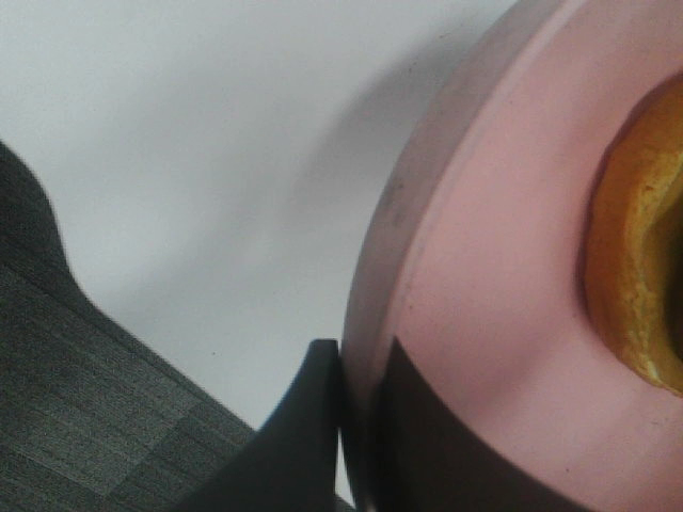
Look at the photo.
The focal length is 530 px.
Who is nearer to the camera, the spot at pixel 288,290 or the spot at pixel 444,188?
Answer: the spot at pixel 444,188
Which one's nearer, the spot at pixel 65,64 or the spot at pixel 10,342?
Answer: the spot at pixel 65,64
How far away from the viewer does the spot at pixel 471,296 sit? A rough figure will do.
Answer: 13cm
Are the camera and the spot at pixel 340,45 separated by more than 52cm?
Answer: no
